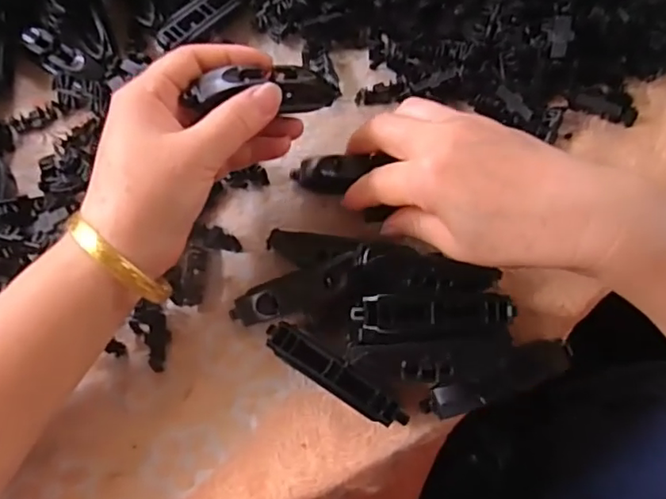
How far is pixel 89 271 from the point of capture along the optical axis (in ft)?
0.77

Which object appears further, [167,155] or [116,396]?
[116,396]

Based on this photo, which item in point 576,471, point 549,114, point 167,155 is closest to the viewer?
point 167,155

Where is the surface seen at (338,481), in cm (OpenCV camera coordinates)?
(0.3, 11.7, 28.3)

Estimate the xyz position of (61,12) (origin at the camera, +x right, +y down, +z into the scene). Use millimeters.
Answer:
(-165, -145, 342)

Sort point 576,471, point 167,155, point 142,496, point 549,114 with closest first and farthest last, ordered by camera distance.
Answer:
1. point 167,155
2. point 142,496
3. point 549,114
4. point 576,471

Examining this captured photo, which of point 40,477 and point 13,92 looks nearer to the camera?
point 40,477

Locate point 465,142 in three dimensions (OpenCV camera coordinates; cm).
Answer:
(6.1, -5.0, 26.0)

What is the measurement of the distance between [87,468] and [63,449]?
0.63 inches

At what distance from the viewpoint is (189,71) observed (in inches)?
10.53

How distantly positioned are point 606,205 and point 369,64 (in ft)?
0.59

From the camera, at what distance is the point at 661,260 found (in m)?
0.23

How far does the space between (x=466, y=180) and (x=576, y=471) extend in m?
0.27

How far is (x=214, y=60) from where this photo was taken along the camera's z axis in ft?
0.89

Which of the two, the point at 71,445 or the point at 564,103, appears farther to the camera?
the point at 564,103

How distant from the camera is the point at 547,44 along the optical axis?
1.098 ft

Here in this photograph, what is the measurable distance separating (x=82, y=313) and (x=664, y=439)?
1.134ft

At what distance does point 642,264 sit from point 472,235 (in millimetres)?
71

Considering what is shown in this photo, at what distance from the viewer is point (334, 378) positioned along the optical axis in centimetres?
28.2

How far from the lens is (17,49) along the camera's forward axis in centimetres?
35.7

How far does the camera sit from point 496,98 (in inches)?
13.11

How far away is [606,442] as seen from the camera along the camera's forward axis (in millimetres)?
387

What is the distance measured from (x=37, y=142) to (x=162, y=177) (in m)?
0.16
